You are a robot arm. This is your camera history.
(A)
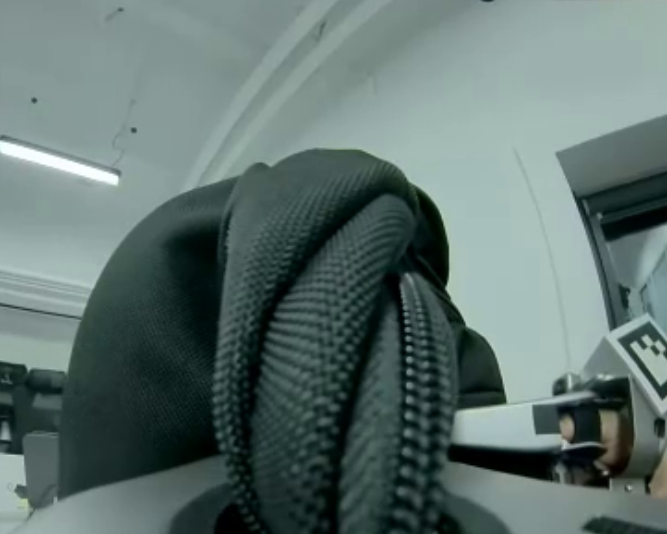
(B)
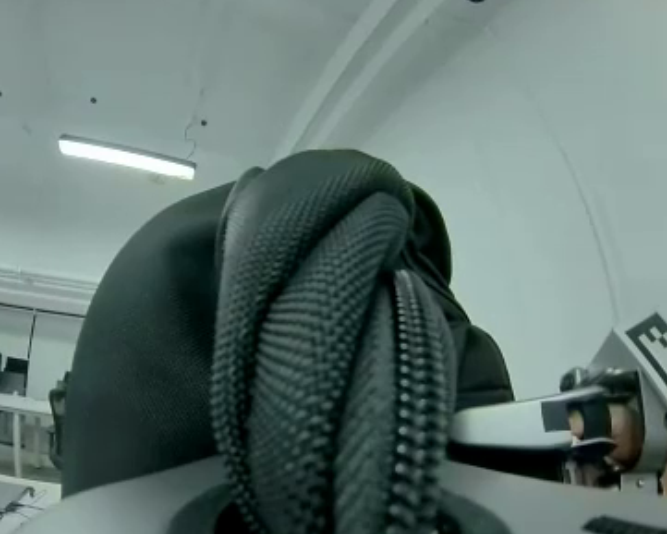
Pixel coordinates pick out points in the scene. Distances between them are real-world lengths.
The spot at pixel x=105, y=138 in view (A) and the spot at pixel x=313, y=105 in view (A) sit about two hundred eight centimetres from each other.
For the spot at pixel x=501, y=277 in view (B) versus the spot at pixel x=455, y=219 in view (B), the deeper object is the spot at pixel x=455, y=219 in view (B).
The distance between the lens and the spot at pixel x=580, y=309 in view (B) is sixty-five centimetres.
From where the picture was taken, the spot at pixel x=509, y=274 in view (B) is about eighty-eight centimetres away.
